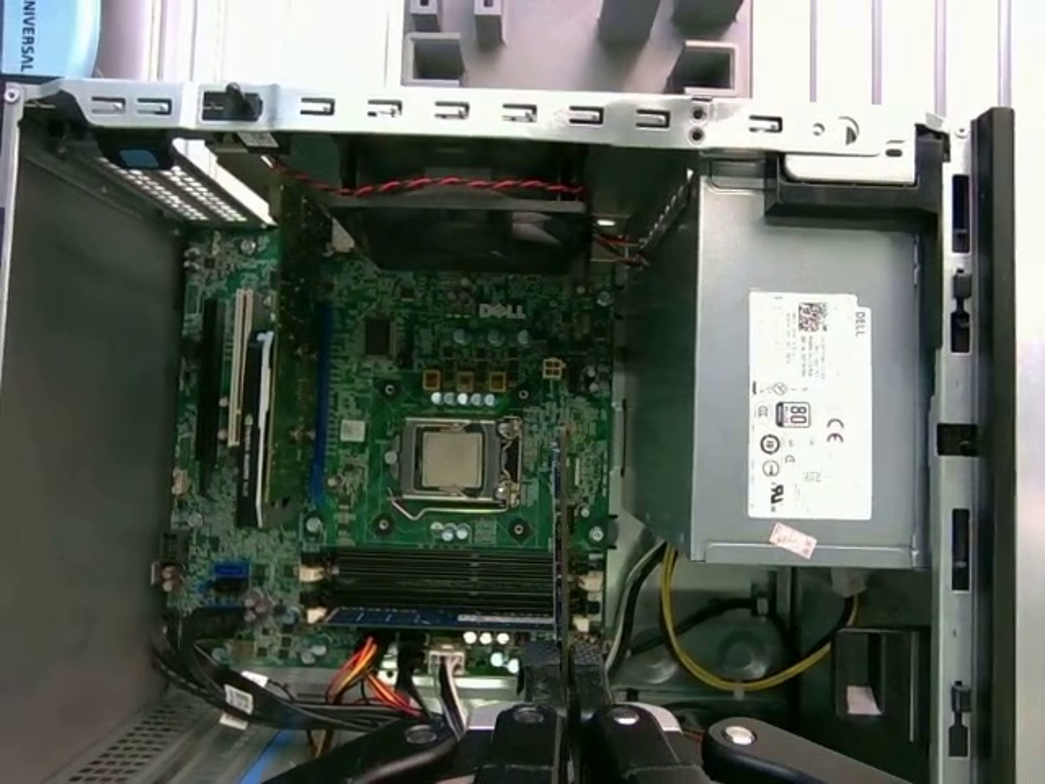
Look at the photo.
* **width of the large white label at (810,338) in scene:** 0.042 metres
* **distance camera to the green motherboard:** 0.359 metres
